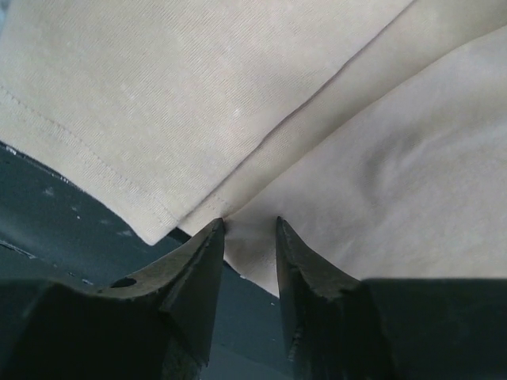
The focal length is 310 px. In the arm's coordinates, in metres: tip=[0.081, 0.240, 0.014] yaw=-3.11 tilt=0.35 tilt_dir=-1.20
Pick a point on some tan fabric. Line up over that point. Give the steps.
Tan fabric: at (143, 98)
Going straight down, the gripper lands at: (249, 223)
Error right in the picture ≈ -0.042 m
Error up in the picture ≈ 0.059 m
Picture right, in the arm's axes = (cos(yaw), sin(yaw)) = (cos(-3.11), sin(-3.11)) = (-1.000, -0.032)
Picture up, in the arm's axes = (-sin(yaw), cos(yaw)) = (0.032, -1.000)
Move = error right × picture right + error up × picture up = -0.042 × (-1.000, -0.032) + 0.059 × (0.032, -1.000) = (0.044, -0.058) m
Goal = tip + move = (0.081, 0.240) + (0.044, -0.058) = (0.125, 0.182) m
Distance to move = √(0.044² + (-0.058)²) = 0.073 m
Lined up to begin with (within 0.02 m)? 0.073 ≥ 0.02, so no
